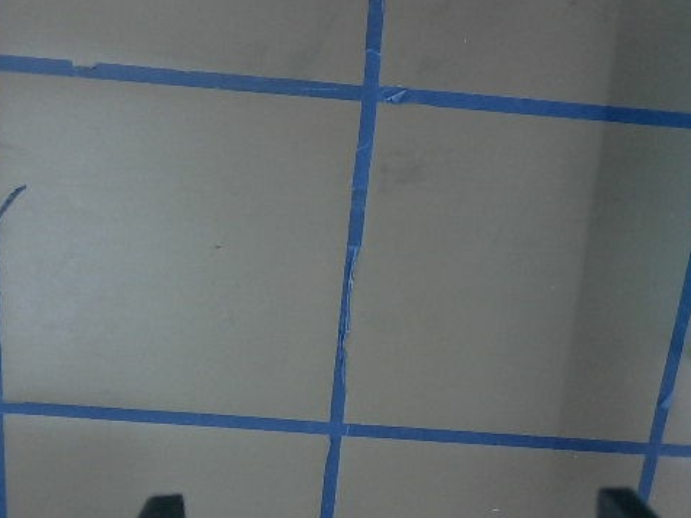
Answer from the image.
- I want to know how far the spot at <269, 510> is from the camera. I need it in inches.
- ~20.1 inches.
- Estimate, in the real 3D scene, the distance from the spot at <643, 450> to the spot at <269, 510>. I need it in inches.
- ~11.2 inches.
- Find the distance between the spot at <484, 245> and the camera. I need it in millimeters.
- ~466 millimeters.
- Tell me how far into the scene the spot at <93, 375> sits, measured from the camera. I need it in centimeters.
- ~47.9 centimeters.
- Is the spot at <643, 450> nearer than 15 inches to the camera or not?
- No.
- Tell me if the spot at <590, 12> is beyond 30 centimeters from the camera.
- Yes.
